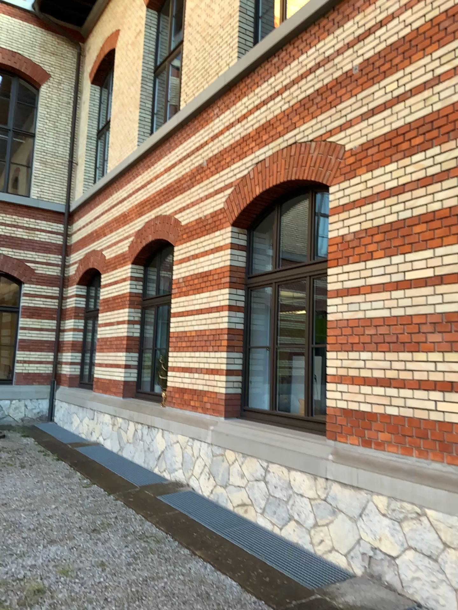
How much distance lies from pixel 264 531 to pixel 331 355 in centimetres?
174

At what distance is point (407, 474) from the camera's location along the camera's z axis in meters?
3.76

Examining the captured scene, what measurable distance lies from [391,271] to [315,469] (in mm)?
1833

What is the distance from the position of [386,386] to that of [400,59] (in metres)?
2.70

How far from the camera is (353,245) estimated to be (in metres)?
4.47

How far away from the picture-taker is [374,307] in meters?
4.20

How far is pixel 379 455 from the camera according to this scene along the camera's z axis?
3992 mm

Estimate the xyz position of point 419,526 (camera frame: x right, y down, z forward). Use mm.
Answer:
(1339, 1595, 3537)

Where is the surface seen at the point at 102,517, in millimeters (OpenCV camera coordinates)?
(-1233, 2151, 4977)

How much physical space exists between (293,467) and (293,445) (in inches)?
8.6

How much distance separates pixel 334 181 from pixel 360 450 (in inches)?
95.4

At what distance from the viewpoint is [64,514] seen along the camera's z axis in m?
4.98

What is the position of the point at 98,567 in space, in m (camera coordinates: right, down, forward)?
(-1.00, 2.07, 3.89)

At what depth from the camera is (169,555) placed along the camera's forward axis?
4184mm

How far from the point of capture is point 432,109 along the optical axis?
12.8 feet

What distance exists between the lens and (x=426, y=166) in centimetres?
390

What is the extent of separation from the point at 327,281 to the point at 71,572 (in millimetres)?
3173

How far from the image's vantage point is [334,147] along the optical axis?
4773 mm
